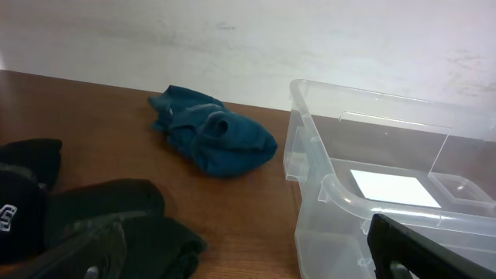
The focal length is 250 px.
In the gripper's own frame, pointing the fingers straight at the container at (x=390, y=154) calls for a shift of 25.5 centimeters right and 15.1 centimeters down.
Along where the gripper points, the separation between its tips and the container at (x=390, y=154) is 32.5 centimeters.
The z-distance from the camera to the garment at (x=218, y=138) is 35.6 centimeters.
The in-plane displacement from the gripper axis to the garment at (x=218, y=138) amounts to 4.4 centimeters left and 8.2 centimeters down.
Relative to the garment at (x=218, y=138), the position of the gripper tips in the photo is lower.
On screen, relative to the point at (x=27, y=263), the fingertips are higher.
